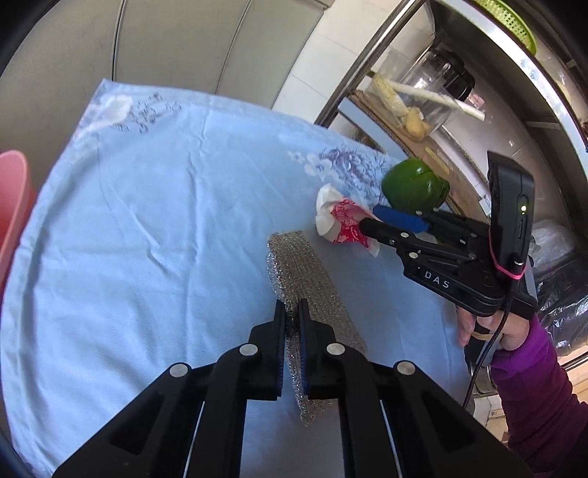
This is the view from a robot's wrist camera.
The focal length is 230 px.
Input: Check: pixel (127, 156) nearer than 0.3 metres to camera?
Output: yes
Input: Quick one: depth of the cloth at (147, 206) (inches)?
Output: 6.0 inches
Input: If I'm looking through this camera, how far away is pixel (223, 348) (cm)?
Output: 13.5 centimetres
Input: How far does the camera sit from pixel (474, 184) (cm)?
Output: 59.1 centimetres
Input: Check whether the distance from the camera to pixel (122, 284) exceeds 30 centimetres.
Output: no
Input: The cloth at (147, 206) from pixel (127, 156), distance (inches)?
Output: 2.6 inches
